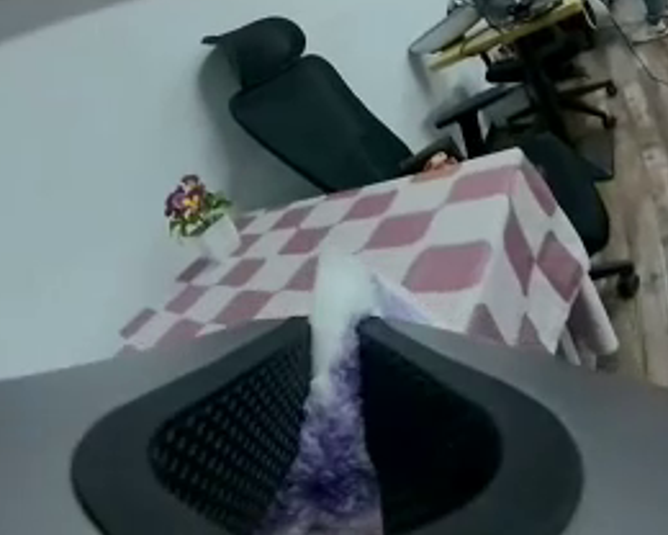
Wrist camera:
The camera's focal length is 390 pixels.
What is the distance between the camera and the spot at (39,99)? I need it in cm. 58.4
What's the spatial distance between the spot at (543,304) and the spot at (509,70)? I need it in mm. 1669
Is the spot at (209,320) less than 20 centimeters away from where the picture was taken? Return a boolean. false
